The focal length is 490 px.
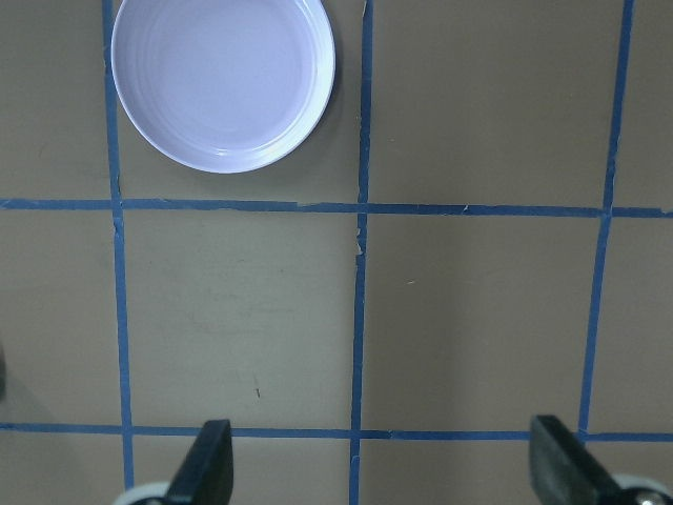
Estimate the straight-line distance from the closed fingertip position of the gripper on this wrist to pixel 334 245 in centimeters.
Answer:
33.5

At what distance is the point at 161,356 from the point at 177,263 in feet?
0.328

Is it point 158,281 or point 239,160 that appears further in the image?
point 158,281

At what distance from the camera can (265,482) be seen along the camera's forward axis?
1.734 ft

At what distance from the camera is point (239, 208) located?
483mm

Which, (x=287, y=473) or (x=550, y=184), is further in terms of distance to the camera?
(x=287, y=473)

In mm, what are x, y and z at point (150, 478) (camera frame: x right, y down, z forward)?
(-205, 243, 528)

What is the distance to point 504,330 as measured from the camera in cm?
50.2

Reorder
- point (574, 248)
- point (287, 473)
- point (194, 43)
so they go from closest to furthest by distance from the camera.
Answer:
point (194, 43) → point (574, 248) → point (287, 473)

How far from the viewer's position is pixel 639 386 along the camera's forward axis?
0.512m

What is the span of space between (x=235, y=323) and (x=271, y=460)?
0.156 m

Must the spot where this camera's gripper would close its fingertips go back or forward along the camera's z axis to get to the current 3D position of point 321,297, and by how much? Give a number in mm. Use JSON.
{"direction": "forward", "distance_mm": 337}

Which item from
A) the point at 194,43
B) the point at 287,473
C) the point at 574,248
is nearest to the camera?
the point at 194,43

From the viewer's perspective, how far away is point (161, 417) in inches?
20.37

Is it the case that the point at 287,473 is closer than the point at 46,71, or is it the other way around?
the point at 46,71

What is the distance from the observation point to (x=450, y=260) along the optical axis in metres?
0.490

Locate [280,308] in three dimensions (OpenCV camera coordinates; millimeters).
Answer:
(-60, 56, 499)

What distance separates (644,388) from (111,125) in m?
0.604

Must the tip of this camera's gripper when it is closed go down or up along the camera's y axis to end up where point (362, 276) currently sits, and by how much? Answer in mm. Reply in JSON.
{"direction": "up", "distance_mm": 36}

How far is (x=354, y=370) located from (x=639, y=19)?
1.429 feet

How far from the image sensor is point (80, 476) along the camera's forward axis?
528 mm

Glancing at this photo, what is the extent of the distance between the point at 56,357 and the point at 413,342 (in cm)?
37.2

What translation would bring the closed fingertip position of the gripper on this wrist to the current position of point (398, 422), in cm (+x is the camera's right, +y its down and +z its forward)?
(5.0, 12.1, 35.8)

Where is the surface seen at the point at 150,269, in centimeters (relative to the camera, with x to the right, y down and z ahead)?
(-19.0, 1.5, 49.2)

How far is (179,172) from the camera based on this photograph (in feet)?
1.564

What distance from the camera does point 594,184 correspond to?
0.478 meters

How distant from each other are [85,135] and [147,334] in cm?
20.6
